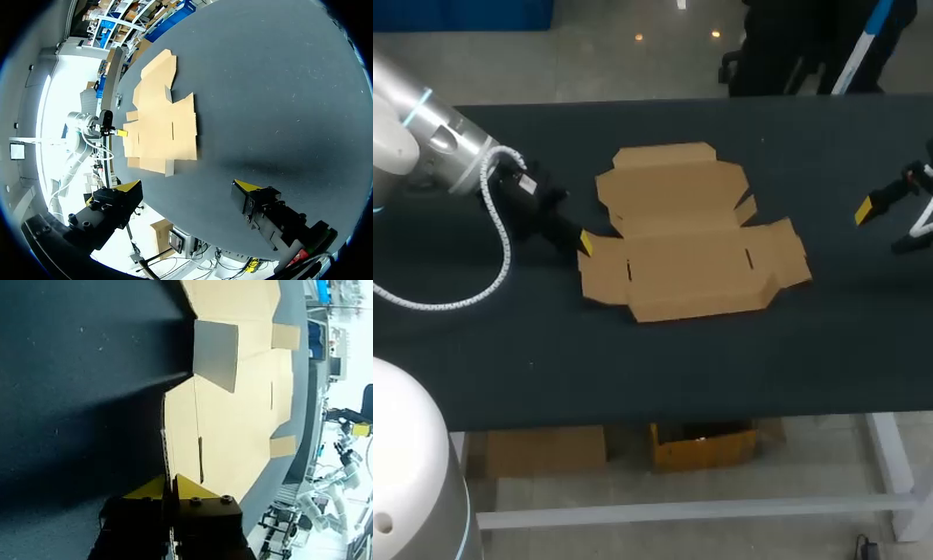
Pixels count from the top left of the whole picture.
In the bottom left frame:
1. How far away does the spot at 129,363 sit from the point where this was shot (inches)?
The depth is 4.3 in.
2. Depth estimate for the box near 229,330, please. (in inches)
The camera is 4.7 in from the box near 229,330.
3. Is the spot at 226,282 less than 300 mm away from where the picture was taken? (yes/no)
Yes.
